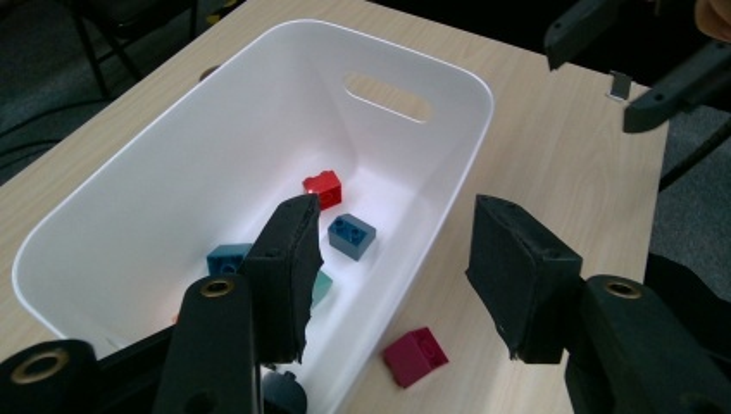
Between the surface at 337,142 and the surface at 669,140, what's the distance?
Taking depth into account, the surface at 337,142 and the surface at 669,140 are 137.6 centimetres apart.
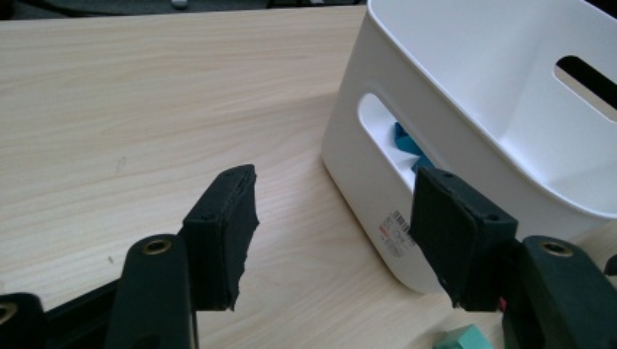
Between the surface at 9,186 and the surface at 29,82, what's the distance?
Taking depth into account, the surface at 9,186 and the surface at 29,82 are 11.6 centimetres apart.
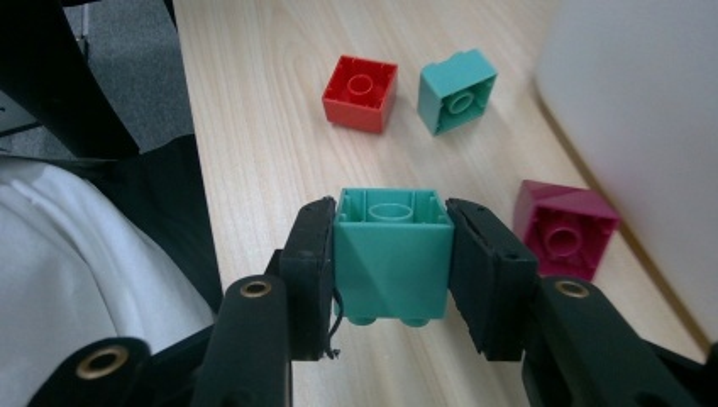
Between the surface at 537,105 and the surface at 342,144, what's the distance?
Taking depth into account, the surface at 537,105 and the surface at 342,144 are 10.8 centimetres apart.
